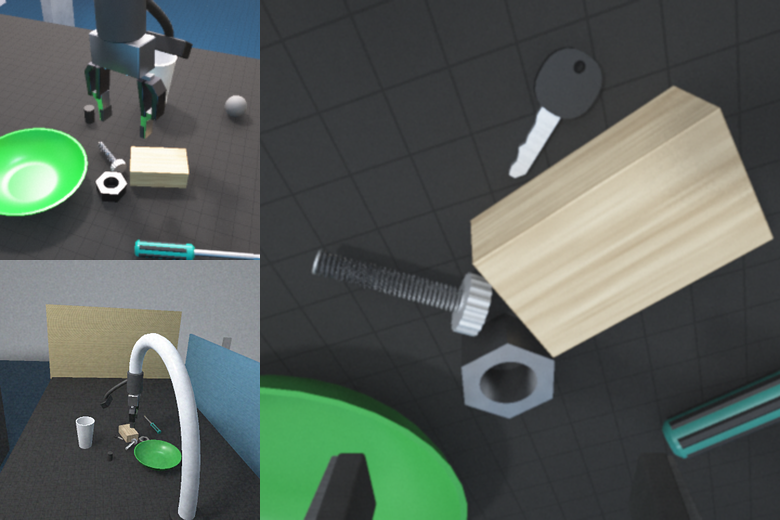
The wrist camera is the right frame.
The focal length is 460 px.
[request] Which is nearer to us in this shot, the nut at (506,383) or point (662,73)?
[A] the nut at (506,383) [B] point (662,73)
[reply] B
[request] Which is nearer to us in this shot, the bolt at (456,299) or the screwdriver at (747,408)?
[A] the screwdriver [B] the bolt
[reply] B
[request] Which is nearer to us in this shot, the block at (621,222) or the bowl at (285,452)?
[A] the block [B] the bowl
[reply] A
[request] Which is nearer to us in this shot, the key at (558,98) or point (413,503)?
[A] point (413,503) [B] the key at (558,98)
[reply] B
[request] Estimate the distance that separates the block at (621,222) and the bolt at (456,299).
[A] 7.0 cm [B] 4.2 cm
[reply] A
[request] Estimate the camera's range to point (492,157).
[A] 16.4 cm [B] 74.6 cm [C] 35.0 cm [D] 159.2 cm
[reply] A
